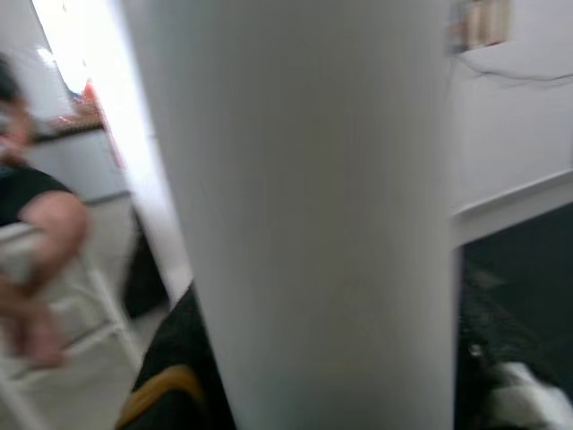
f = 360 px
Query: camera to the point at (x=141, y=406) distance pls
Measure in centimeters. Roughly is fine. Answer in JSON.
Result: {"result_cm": 6}
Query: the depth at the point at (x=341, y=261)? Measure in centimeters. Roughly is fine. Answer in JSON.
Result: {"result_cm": 5}
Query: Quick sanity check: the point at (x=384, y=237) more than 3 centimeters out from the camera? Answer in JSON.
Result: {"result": true}
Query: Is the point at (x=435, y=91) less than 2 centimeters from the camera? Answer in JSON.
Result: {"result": false}
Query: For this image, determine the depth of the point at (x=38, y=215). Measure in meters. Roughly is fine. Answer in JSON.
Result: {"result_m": 0.89}
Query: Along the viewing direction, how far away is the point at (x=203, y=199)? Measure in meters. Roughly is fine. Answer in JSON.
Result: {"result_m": 0.05}
